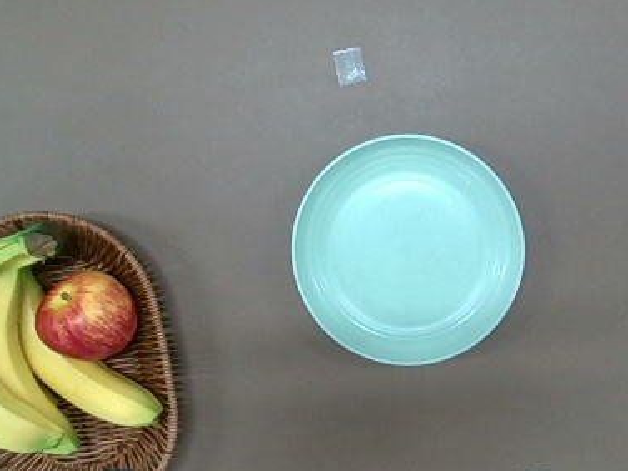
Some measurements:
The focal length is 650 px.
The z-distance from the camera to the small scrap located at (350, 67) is 56.2 cm.
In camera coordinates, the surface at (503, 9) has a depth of 54.0 cm.
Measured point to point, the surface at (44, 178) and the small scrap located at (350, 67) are 29.6 cm apart.
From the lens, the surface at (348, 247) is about 56.9 cm away.
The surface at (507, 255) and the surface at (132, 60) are 37.1 cm apart.
